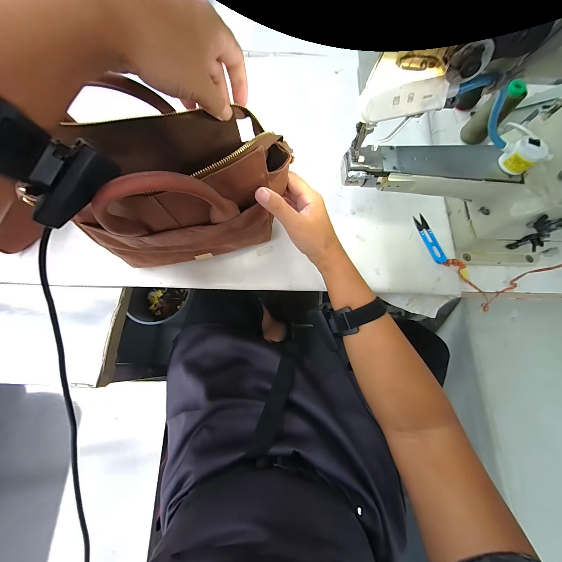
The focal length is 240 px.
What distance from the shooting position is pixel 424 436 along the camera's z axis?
0.848 feet

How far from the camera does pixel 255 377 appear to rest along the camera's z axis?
1.604 ft

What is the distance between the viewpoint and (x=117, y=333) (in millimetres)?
401

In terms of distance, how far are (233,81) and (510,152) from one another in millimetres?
356

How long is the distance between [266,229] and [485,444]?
29.15 inches

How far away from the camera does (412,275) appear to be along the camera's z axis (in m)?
0.419

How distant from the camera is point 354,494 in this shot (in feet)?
1.226

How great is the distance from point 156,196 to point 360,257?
1.104 feet

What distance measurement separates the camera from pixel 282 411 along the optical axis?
16.66 inches

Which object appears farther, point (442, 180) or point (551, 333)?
point (551, 333)

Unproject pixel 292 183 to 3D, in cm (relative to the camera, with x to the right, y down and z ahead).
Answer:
(1.5, -13.1, 32.0)

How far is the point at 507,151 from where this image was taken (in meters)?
0.311

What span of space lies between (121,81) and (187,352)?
43.5cm

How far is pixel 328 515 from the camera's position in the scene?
0.302 metres

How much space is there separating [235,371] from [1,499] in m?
0.628

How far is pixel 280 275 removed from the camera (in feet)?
1.377

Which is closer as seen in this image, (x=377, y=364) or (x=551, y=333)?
(x=377, y=364)

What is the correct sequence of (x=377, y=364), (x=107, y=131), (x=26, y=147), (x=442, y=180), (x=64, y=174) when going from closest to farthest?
(x=26, y=147), (x=64, y=174), (x=107, y=131), (x=377, y=364), (x=442, y=180)

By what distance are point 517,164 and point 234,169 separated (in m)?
0.361

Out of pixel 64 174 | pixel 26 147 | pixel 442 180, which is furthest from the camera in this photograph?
pixel 442 180

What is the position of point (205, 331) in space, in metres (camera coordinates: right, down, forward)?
(-0.164, 0.109, 0.512)

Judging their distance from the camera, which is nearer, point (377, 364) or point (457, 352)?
point (377, 364)

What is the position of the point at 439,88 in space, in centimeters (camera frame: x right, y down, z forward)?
(13.4, -16.3, 20.0)
